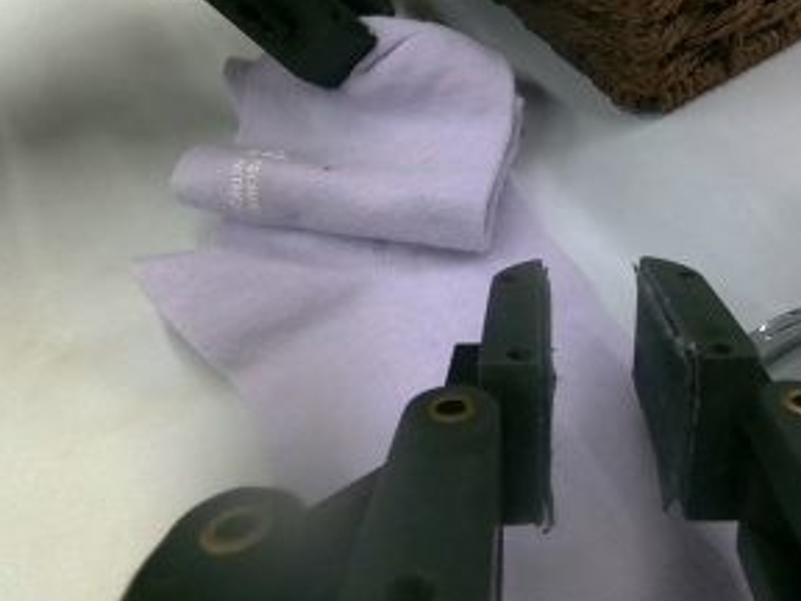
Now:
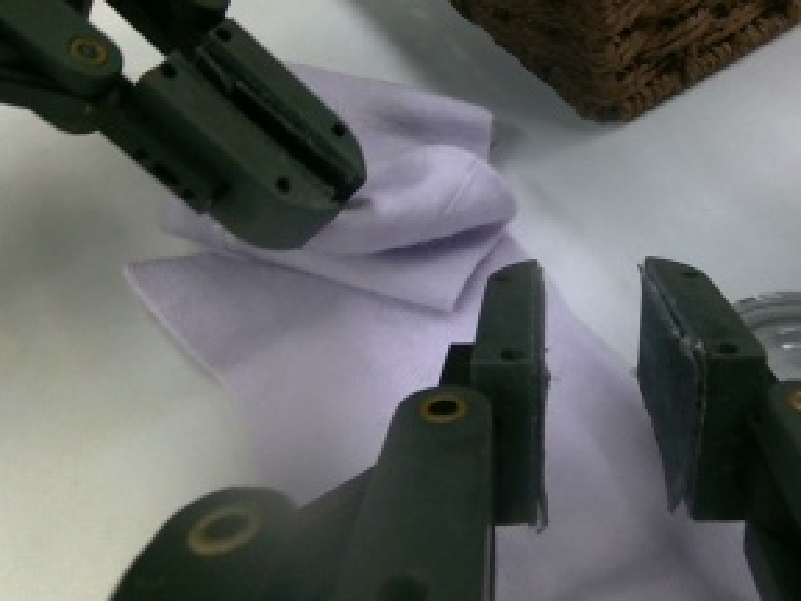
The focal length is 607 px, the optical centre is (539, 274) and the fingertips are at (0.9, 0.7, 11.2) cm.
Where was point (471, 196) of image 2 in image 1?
[502, 189]
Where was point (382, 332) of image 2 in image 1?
[401, 327]
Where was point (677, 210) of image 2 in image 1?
[720, 209]
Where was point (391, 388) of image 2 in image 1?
[408, 386]
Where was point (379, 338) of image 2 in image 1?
[398, 332]
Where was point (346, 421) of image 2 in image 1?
[357, 419]
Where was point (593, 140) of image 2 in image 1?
[630, 132]
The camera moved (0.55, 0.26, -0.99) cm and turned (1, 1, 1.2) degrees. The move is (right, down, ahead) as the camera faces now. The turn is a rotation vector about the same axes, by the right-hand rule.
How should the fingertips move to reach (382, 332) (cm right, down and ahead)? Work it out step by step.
Same point in image 1: (401, 327)
Lens distortion: small
With the camera's turn undone = (401, 327) rotated by (-1, -1, -1.2) degrees = (391, 341)
Disparity in x = 391 - 382 = 9 px, too small to triangulate
Estimated depth ≈ 15.3 cm
Right of the camera = (x - centre x) × depth / focal length = (382 - 539) × 15.3 / 607 = -4.0 cm
Down from the camera = (y - centre y) × depth / focal length = (332 - 274) × 15.3 / 607 = 1.5 cm
Offset = (right, down, depth) - fingertips = (-4.0, 1.5, 15.3) - (0.9, 0.7, 11.2) = (-4.9, 0.8, 4.1) cm
Between the fingers? no
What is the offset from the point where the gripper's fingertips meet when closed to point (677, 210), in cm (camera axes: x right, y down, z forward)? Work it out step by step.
Same point in image 1: (720, 209)
Lens distortion: small
With the camera's turn undone = (720, 209) rotated by (-1, -1, -1.2) degrees = (707, 216)
Disparity in x = 707 - 677 = 30 px
Pixels from centre = 707 - 539 = 168 px
Depth = (focal length × move right - pixels from centre × move ahead) / disparity = (607 × 0.55 - 168 × (-0.99)) / 30 = (333.85 - (-166.32)) / 30 = 500.17 / 30 = 16.7 cm
Right of the camera = (x - centre x) × depth / focal length = (677 - 539) × 16.7 / 607 = 3.8 cm
Down from the camera = (y - centre y) × depth / focal length = (210 - 274) × 16.7 / 607 = -1.8 cm
Offset = (right, down, depth) - fingertips = (3.8, -1.8, 16.7) - (0.9, 0.7, 11.2) = (2.9, -2.5, 5.5) cm
Between the fingers? no
